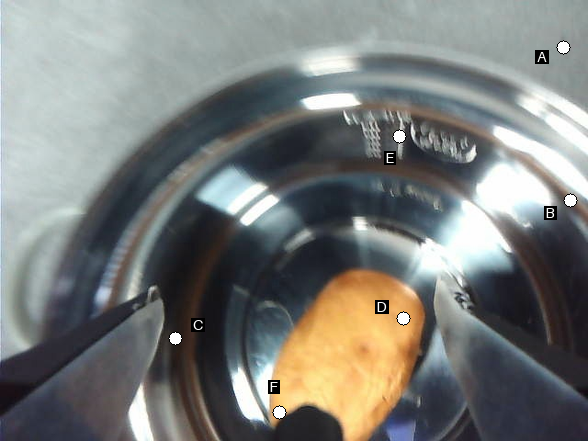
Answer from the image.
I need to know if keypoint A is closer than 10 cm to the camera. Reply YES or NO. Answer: NO
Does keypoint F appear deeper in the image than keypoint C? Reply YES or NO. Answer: NO
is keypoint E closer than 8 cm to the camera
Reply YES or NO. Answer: NO
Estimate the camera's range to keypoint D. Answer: about 17.3 cm
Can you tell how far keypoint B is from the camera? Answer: about 14.5 cm
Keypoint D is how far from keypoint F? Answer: about 6.7 cm
